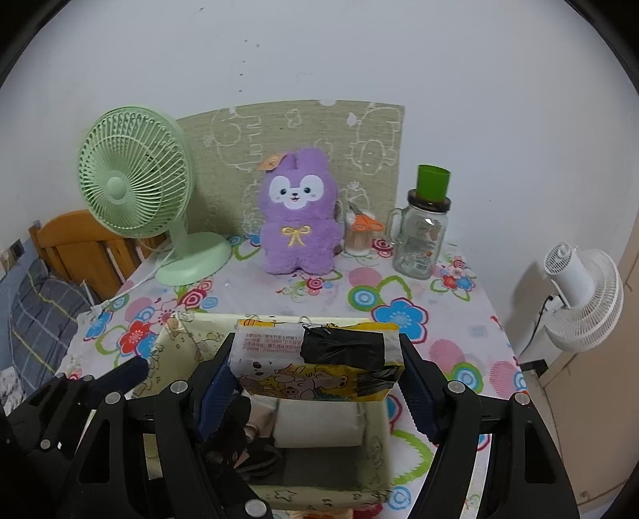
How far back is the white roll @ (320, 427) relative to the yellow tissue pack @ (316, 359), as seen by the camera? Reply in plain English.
It's 0.063m deeper.
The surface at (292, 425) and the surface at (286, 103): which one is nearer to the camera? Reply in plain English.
The surface at (292, 425) is closer to the camera.
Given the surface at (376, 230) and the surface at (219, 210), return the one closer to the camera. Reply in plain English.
The surface at (376, 230) is nearer.
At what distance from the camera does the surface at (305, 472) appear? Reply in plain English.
Looks like 0.174m.
